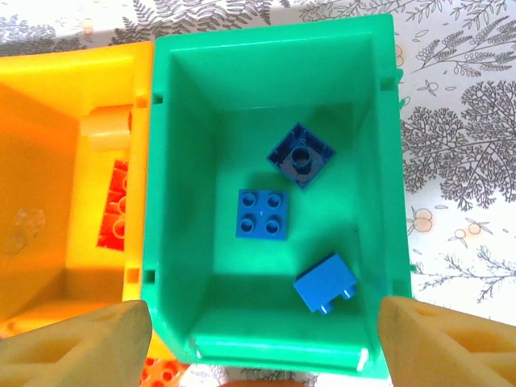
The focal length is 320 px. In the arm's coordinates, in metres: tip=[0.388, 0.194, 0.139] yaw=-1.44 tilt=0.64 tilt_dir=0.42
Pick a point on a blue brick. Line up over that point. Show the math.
Blue brick: pixel (328, 280)
Spot straight below the gripper: (295, 280)
Error right in the picture ~ 0.019 m
Error up in the picture ~ 0.000 m
Picture right, in the arm's axes = (cos(yaw), sin(yaw)) = (cos(-1.44), sin(-1.44)) = (0.130, -0.991)
Picture up, in the arm's axes = (-sin(yaw), cos(yaw)) = (0.991, 0.130)
Move = error right * picture right + error up * picture up = 0.019 * (0.130, -0.991) + 0.000 * (0.991, 0.130) = (0.002, -0.019) m
Goal = tip + move = (0.388, 0.194) + (0.002, -0.019) = (0.390, 0.175) m
Length of the move = sqrt(0.002**2 + (-0.019)**2) = 0.019 m
Lined up before the move (within 0.02 m)? 0.019 < 0.02, so yes
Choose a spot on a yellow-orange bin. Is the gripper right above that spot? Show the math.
Yellow-orange bin: pixel (74, 108)
Spot straight below the gripper: (295, 280)
Error right in the picture ~ -0.157 m
Error up in the picture ~ 0.122 m
Picture right, in the arm's axes = (cos(yaw), sin(yaw)) = (cos(-1.44), sin(-1.44)) = (0.130, -0.991)
Picture up, in the arm's axes = (-sin(yaw), cos(yaw)) = (0.991, 0.130)
Move = error right * picture right + error up * picture up = -0.157 * (0.130, -0.991) + 0.122 * (0.991, 0.130) = (0.100, 0.171) m
Goal = tip + move = (0.388, 0.194) + (0.100, 0.171) = (0.488, 0.365) m
Length of the move = sqrt(0.100**2 + 0.171**2) = 0.198 m
Lined up (within 0.02 m)? 0.198 >= 0.02, so no
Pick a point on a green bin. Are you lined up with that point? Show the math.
Green bin: pixel (231, 90)
Spot straight below the gripper: (295, 280)
Error right in the picture ~ -0.036 m
Error up in the picture ~ 0.118 m
Picture right, in the arm's axes = (cos(yaw), sin(yaw)) = (cos(-1.44), sin(-1.44)) = (0.130, -0.991)
Picture up, in the arm's axes = (-sin(yaw), cos(yaw)) = (0.991, 0.130)
Move = error right * picture right + error up * picture up = -0.036 * (0.130, -0.991) + 0.118 * (0.991, 0.130) = (0.112, 0.051) m
Goal = tip + move = (0.388, 0.194) + (0.112, 0.051) = (0.500, 0.245) m
Length of the move = sqrt(0.112**2 + 0.051**2) = 0.123 m
Lined up (within 0.02 m)? 0.123 >= 0.02, so no
